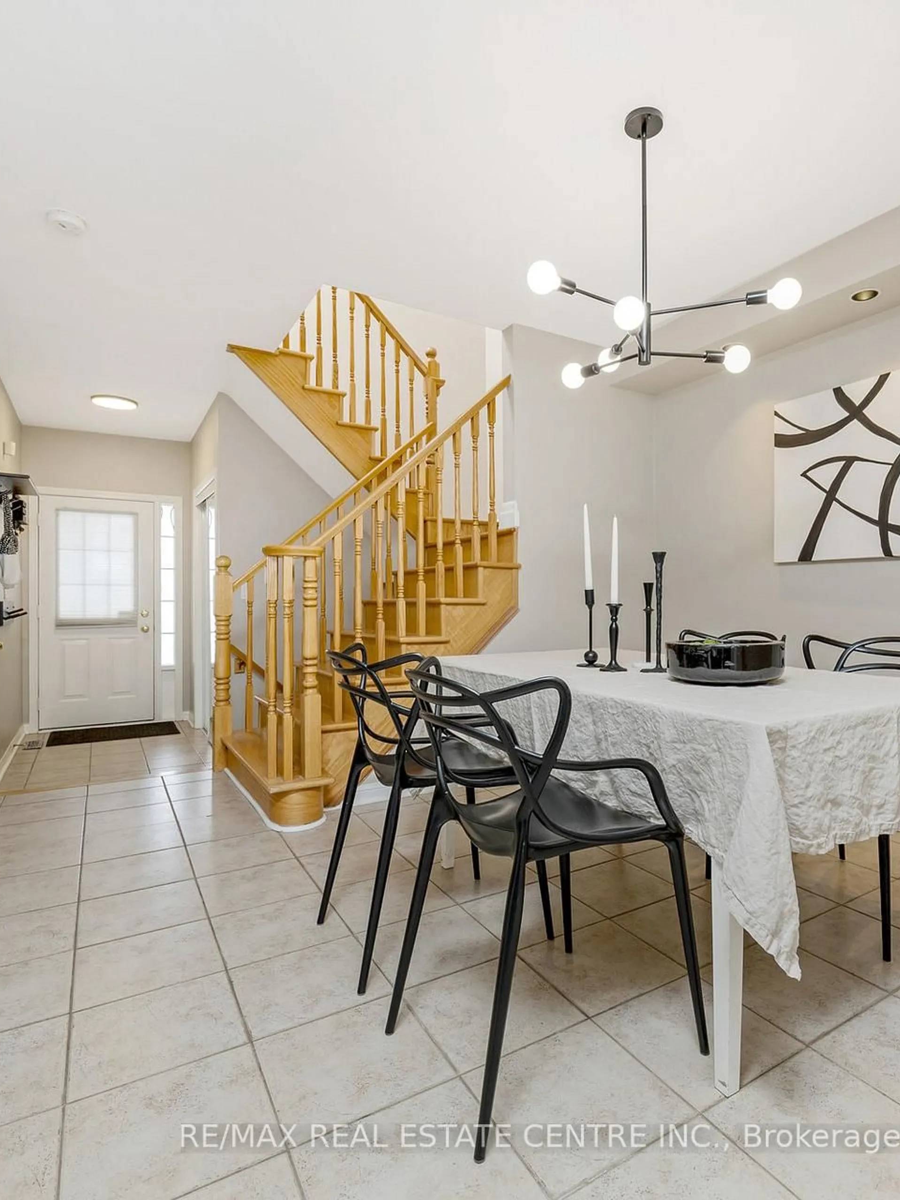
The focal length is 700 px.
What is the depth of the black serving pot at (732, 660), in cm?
179.9
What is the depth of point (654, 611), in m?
2.08
